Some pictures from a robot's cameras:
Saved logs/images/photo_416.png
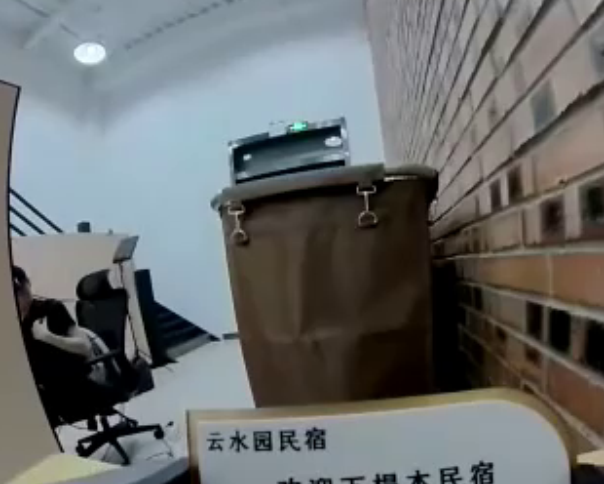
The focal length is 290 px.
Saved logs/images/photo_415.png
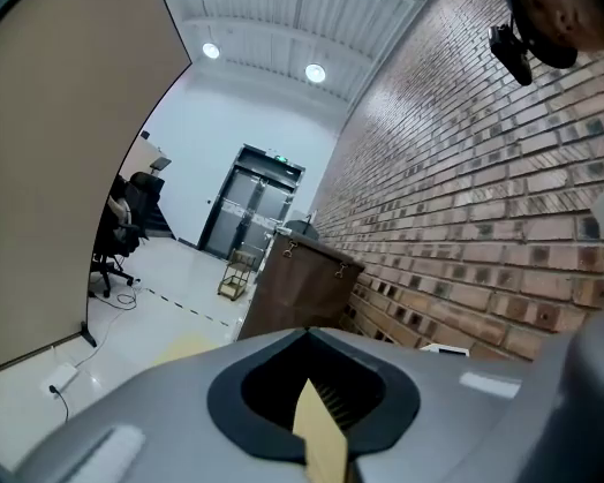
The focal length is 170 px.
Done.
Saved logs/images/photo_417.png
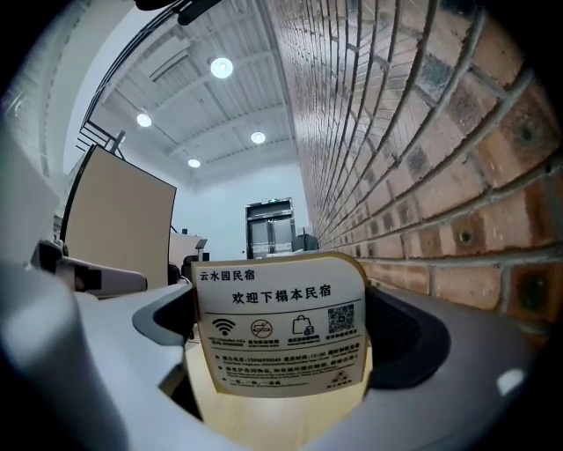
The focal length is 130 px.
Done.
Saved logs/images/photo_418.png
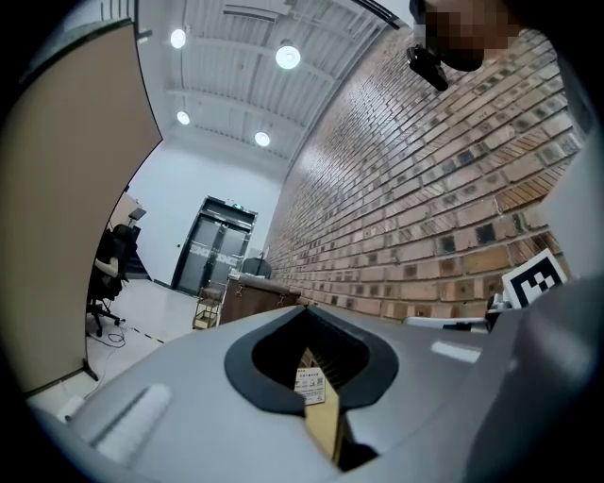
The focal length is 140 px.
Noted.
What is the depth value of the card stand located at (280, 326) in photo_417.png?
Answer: 0.2 ft
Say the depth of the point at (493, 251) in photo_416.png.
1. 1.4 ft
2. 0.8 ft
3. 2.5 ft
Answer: 1.
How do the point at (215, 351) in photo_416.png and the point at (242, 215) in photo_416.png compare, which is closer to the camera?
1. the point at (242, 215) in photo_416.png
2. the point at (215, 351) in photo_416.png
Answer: 1.
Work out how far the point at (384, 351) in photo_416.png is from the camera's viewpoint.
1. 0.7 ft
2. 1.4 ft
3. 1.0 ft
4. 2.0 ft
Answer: 2.
